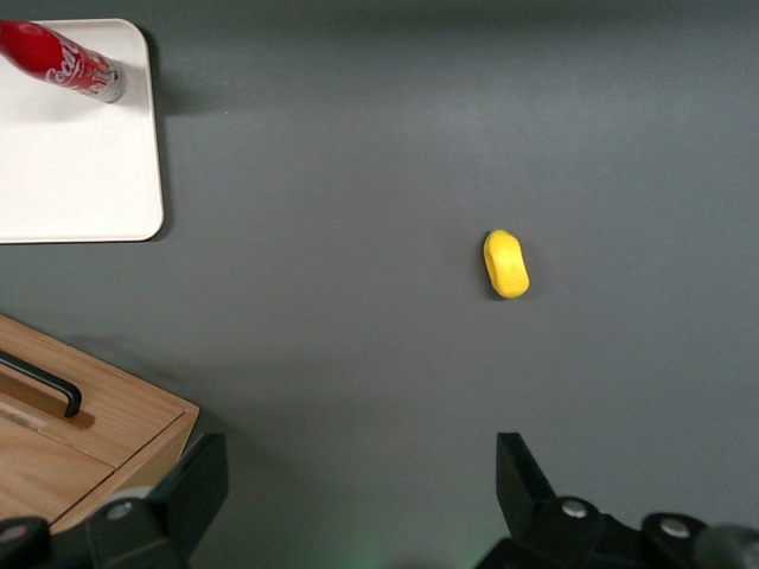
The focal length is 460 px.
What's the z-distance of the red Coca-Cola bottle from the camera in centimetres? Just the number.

43.5

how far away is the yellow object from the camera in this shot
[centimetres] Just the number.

54.0

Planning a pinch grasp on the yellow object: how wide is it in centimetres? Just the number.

4.3

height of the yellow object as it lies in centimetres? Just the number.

4.4

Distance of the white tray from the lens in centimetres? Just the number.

57.4

